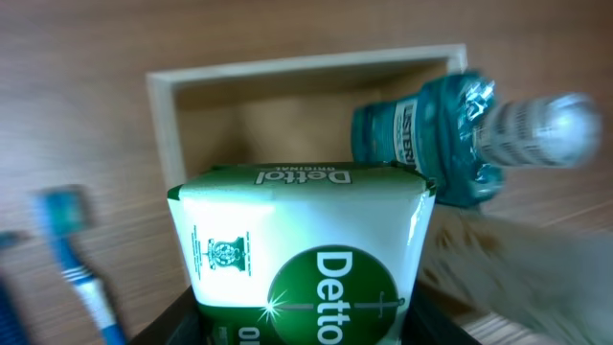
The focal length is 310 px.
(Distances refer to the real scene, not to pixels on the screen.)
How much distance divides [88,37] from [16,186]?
11.8 cm

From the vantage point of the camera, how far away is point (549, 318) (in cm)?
11.9

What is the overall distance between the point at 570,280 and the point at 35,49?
0.33m

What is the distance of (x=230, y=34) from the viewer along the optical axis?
256mm

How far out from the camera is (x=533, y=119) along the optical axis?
0.12 meters

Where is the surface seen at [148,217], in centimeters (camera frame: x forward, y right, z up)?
(24.3, -12.5, -3.4)

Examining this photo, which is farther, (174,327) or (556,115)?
(556,115)

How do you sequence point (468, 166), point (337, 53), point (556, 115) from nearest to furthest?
point (556, 115) < point (468, 166) < point (337, 53)

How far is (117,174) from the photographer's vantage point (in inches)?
9.29

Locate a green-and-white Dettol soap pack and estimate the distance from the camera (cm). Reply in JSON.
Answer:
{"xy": [306, 259], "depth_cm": 6.5}

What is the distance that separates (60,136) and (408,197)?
26.0 cm

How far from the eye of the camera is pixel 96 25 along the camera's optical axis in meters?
0.23

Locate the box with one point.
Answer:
[164,105]

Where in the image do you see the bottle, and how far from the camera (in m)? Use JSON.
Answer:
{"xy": [432, 139], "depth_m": 0.181}

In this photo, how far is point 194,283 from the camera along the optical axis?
6.8 centimetres

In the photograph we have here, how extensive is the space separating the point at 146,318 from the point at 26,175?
0.449ft

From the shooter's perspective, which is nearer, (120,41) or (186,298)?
(186,298)

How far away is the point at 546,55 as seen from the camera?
1.167 ft

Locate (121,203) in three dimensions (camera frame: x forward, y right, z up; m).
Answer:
(0.237, -0.143, -0.023)

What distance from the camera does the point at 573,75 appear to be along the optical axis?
14.52 inches
